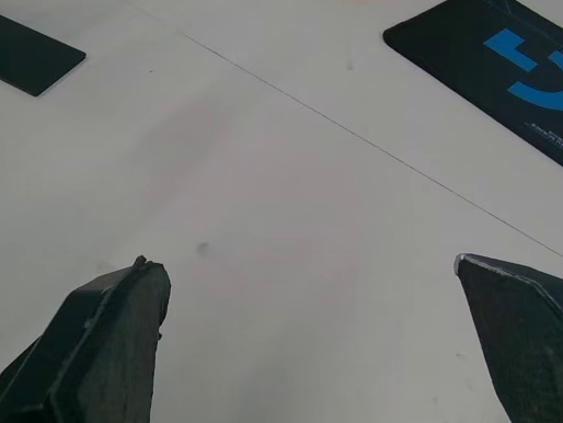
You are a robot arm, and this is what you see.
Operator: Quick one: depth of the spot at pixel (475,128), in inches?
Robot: 13.4 inches
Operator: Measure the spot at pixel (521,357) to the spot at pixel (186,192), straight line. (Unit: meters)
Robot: 0.205 meters
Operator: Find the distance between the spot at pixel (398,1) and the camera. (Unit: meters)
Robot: 0.437 meters
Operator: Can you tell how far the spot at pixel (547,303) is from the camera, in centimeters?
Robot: 7.1 centimeters
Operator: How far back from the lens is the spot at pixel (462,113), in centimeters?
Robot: 34.7 centimeters
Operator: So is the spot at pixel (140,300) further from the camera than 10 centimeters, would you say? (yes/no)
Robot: no
